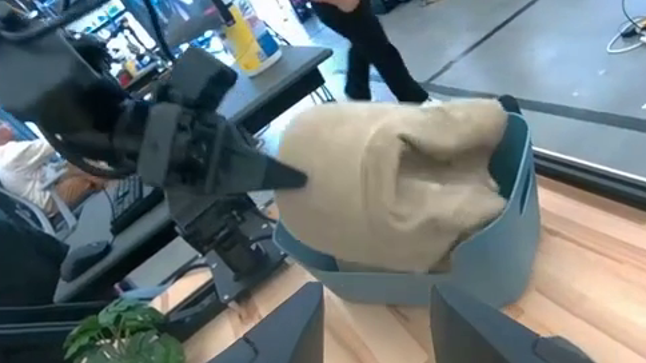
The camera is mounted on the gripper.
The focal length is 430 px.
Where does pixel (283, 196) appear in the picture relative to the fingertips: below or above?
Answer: Pixel (283, 196) appears above the fingertips in the picture.
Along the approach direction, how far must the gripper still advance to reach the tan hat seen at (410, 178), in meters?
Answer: Measured along the approach axis, the fingertips are short of the tan hat seen at (410, 178) by 0.268 meters.
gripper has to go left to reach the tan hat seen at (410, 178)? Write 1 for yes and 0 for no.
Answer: 0
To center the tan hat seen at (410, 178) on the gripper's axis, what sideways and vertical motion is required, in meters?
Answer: In the gripper's own frame, pointing the fingers straight at the tan hat seen at (410, 178) calls for a shift of 0.050 meters to the right and 0.036 meters down.
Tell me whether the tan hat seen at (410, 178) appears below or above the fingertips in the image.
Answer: In the image, the tan hat seen at (410, 178) is above the fingertips.
